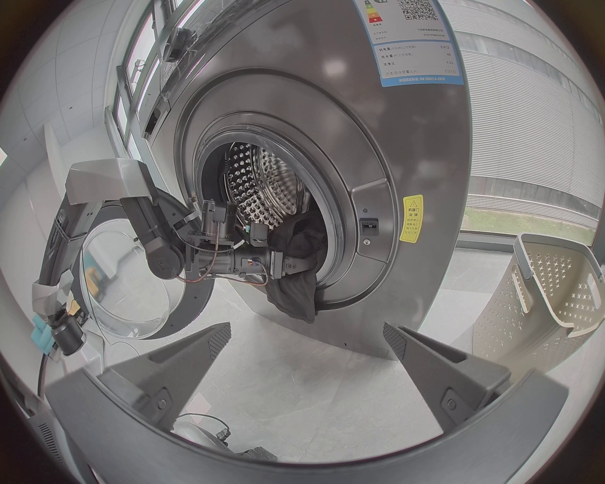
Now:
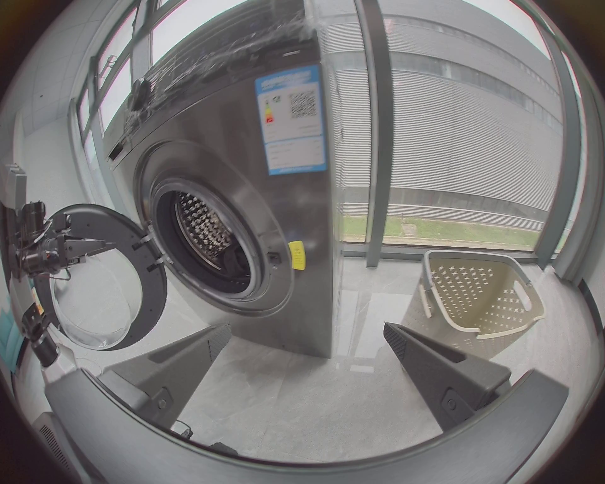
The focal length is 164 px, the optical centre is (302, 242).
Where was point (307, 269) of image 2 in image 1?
[418, 242]
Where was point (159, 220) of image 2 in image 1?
[204, 191]
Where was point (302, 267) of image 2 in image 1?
[414, 238]
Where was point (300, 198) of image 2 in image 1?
[428, 124]
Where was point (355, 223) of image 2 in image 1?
hidden
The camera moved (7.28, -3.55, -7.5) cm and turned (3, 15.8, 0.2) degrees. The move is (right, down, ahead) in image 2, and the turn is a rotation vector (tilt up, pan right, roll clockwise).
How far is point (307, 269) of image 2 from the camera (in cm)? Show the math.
In image 1: (418, 242)
Lens distortion: too large to triangulate
Estimated depth: about 25.8 cm
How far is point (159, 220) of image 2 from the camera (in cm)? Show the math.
In image 1: (204, 191)
Lens distortion: too large to triangulate
Estimated depth: about 31.9 cm
